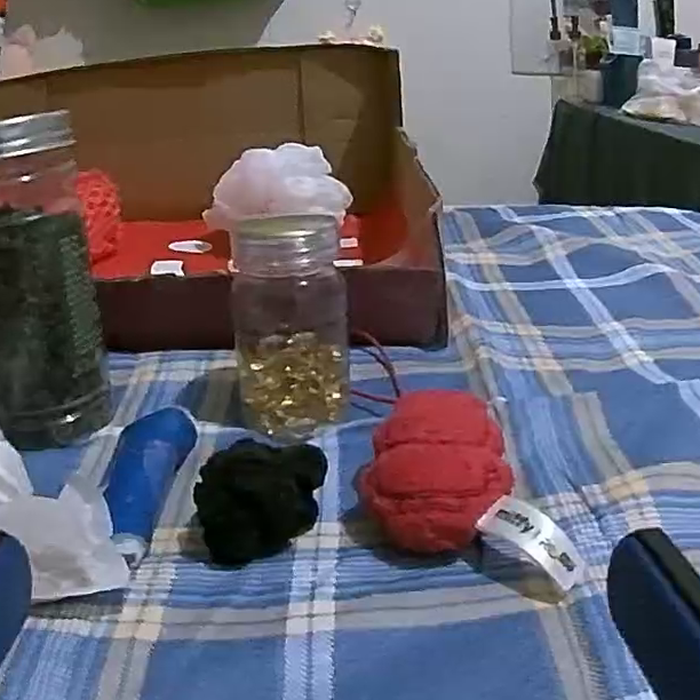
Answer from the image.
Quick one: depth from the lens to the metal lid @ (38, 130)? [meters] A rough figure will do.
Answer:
0.22 m.
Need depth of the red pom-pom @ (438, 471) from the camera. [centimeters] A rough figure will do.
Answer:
19 cm.
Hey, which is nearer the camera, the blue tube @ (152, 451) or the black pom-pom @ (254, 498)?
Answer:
The black pom-pom.
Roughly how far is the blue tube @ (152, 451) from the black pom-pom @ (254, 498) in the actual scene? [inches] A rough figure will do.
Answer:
2 in.
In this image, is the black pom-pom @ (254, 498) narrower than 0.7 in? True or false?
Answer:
False.
